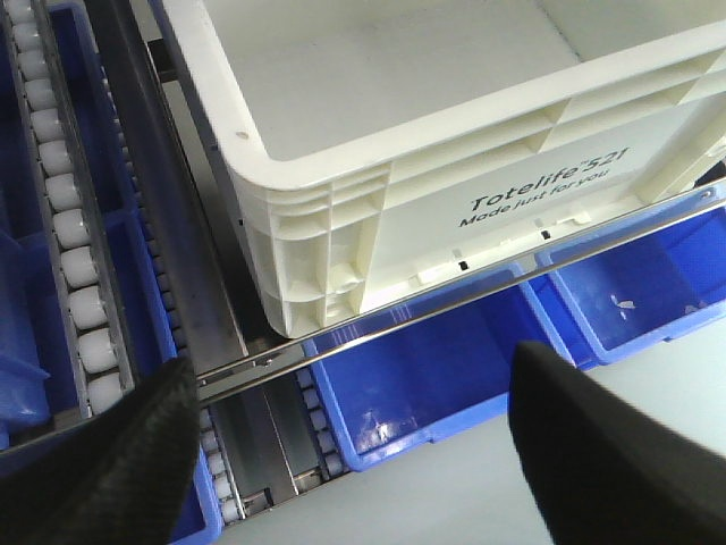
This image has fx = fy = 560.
From the viewpoint of this photo, point (262, 262) is 30.2 cm away.
Along the camera's viewing axis, point (657, 262) is 105.0 cm out.
Of point (180, 258) and point (369, 110), the one nearer the lens is point (180, 258).
As far as I can tell, point (381, 471) is 107.1 cm from the camera.
Point (49, 172) sits 48.1 cm from the camera.
Point (180, 258) and point (49, 172) are 16.6 cm apart.
